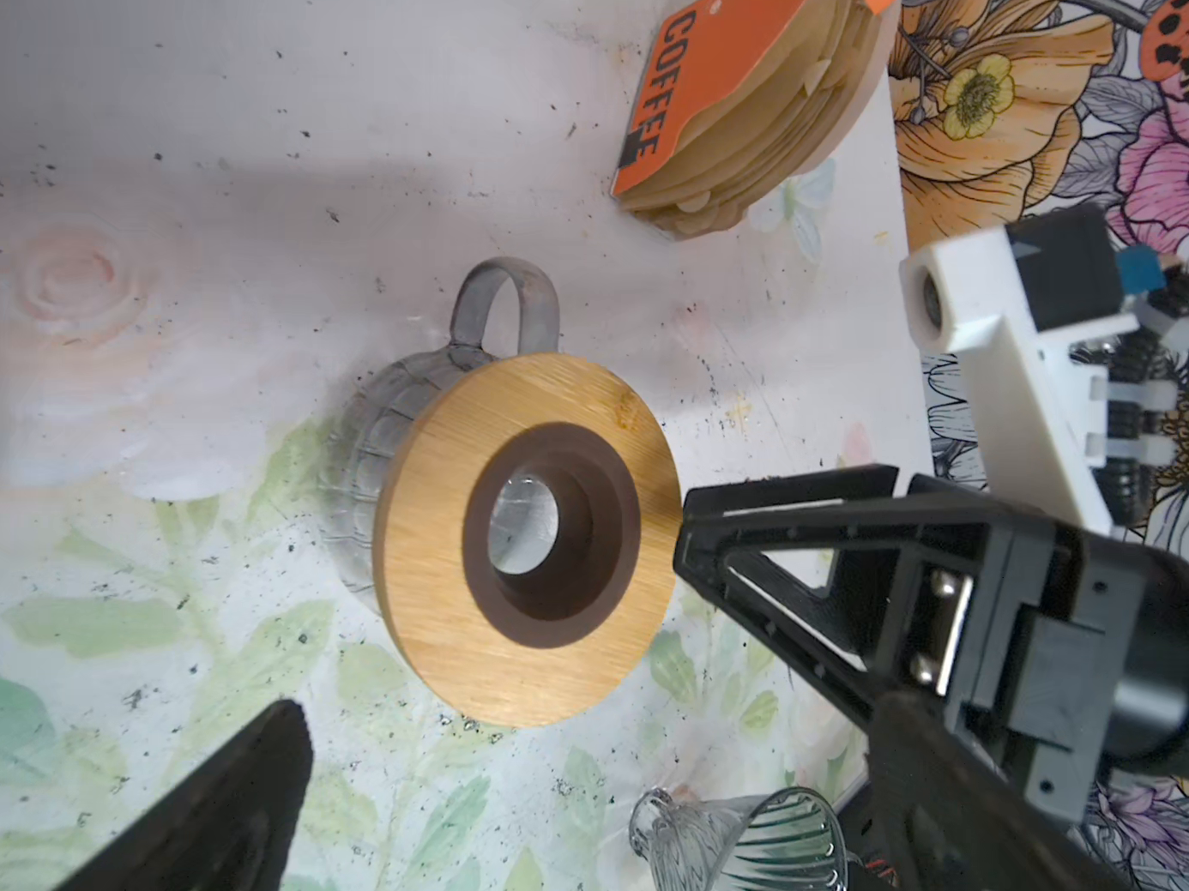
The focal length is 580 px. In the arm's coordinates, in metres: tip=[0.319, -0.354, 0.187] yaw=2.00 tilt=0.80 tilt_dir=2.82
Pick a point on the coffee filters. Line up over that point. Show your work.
Coffee filters: pixel (770, 113)
Going straight down, the gripper lands at: (437, 637)
Gap right in the picture: about 0.182 m
Gap up in the picture: about 0.208 m
Picture right, in the arm's axes = (cos(yaw), sin(yaw)) = (cos(2.00), sin(2.00)) = (-0.416, 0.909)
Picture up, in the arm's axes = (-sin(yaw), cos(yaw)) = (-0.909, -0.416)
Move = gap right * picture right + gap up * picture up = 0.182 * (-0.416, 0.909) + 0.208 * (-0.909, -0.416) = (-0.265, 0.079) m
Goal = tip + move = (0.319, -0.354) + (-0.265, 0.079) = (0.054, -0.275) m
Distance to move = sqrt((-0.265)^2 + 0.079^2) = 0.277 m
Lined up already (within 0.02 m)? 0.277 >= 0.02, so no
